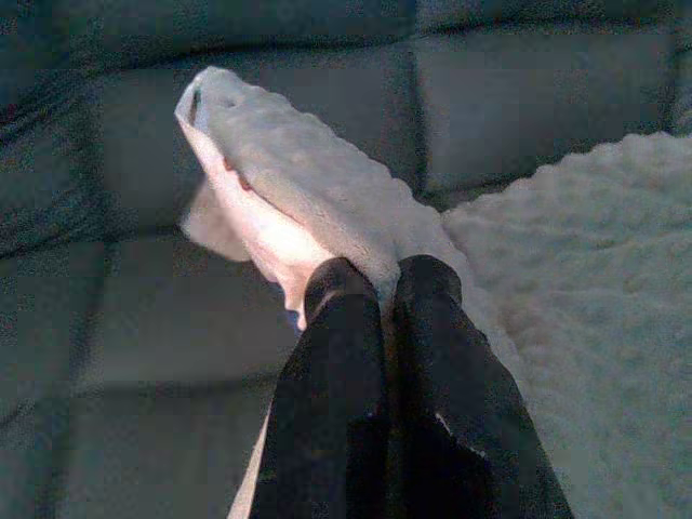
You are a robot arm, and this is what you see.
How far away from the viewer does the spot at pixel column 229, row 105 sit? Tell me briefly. About 15.7 centimeters from the camera.
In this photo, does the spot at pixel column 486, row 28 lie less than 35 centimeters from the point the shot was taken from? no
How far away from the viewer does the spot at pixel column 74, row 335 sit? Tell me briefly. Around 48.9 centimeters.
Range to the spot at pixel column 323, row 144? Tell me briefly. It's roughly 14.1 centimeters from the lens.
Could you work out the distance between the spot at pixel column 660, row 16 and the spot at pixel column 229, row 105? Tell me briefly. Close to 102.4 centimeters.
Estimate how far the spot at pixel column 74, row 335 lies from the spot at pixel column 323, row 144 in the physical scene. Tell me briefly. Roughly 47.8 centimeters.
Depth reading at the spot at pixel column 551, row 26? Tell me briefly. The camera is 79.3 centimeters from the spot at pixel column 551, row 26.
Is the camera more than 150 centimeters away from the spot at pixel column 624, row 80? no
